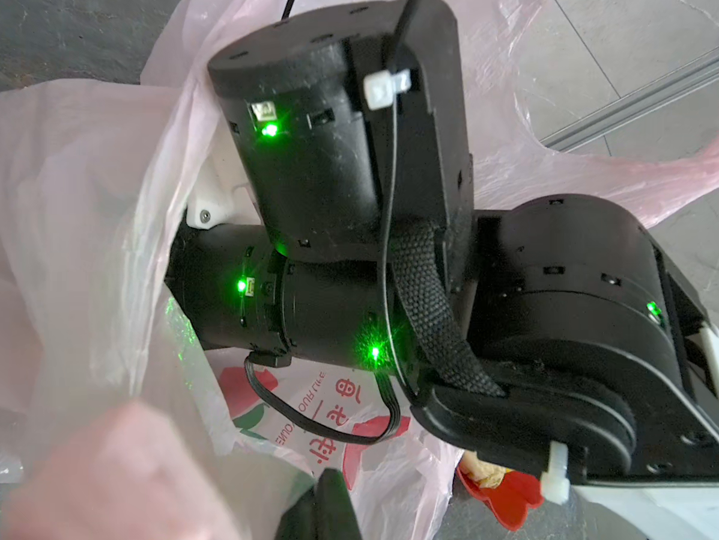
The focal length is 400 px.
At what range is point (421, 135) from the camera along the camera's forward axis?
0.104 m

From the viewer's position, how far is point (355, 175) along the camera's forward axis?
0.361 ft

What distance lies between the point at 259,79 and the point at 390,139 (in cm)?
3.6

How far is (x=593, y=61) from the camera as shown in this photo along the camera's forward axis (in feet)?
2.399

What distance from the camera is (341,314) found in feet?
0.481

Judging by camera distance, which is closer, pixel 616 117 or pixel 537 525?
pixel 537 525

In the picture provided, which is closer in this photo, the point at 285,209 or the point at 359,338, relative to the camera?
the point at 285,209

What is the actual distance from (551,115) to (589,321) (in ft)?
2.788

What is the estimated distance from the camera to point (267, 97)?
0.100 metres

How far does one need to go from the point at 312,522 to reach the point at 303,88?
3.48 inches

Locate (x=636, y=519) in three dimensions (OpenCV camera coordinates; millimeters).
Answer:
(92, 79, 146)

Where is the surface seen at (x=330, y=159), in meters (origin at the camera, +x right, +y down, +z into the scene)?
(-0.008, -0.028, 0.107)

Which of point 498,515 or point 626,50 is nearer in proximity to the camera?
point 498,515

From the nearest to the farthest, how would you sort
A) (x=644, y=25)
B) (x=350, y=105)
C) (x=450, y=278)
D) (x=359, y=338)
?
(x=350, y=105) → (x=450, y=278) → (x=359, y=338) → (x=644, y=25)

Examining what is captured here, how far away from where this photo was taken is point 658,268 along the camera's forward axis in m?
0.143

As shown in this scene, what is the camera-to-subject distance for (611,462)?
0.116 m

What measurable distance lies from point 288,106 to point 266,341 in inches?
3.64

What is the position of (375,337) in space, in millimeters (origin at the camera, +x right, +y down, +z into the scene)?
(5, 22, 144)

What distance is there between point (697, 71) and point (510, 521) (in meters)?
0.738

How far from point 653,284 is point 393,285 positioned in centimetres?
7.4

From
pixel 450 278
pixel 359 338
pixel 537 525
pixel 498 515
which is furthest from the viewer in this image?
pixel 537 525

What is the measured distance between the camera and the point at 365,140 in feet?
0.349

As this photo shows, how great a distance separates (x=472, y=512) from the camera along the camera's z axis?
499 mm
